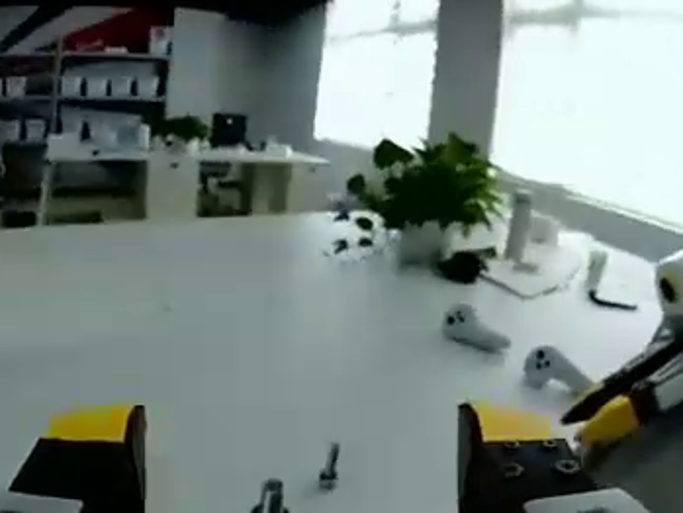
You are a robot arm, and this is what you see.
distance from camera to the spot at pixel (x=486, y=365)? Approx. 65.7 centimeters.
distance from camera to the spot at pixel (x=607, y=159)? Approx. 213.6 centimeters.
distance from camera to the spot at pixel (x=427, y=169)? Approx. 103.8 centimeters.
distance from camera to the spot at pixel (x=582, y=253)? Approx. 150.7 centimeters.
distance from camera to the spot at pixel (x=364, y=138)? Approx. 389.2 centimeters.
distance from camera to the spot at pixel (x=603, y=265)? Approx. 116.7 centimeters.
